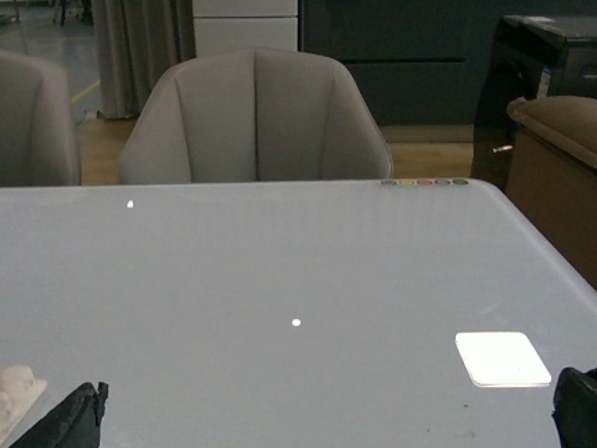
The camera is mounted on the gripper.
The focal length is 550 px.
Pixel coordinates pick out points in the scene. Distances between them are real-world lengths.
Between the point at (112,359) and the point at (473,298), how far is it? Answer: 38 centimetres
At what distance from the camera does the point at (112,359) appear? Answer: 50 centimetres
Could you estimate how far the point at (473,298) is from the camera? Answer: 61 centimetres
The point at (531,314) and the point at (273,160): how much farther off is the second one? Answer: 41 centimetres
Looking at this photo, what's the depth of the point at (182,405)? Answer: 45 centimetres
Which of the point at (72,308) and the point at (256,438) is at the front, depth-wise? Answer: The point at (256,438)
